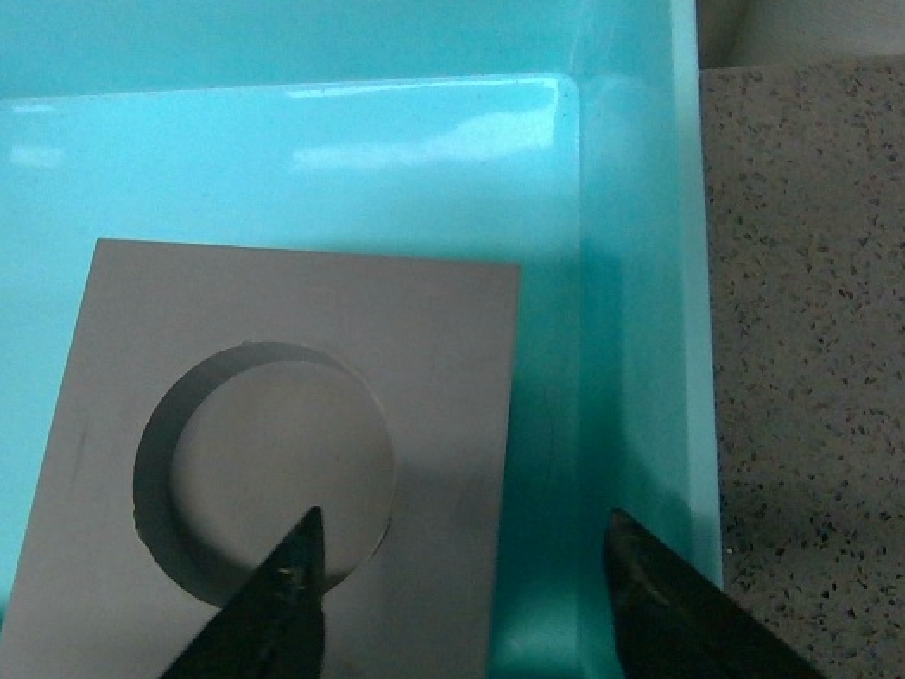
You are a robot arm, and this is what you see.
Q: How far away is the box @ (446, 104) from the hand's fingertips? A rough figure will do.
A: 177 millimeters
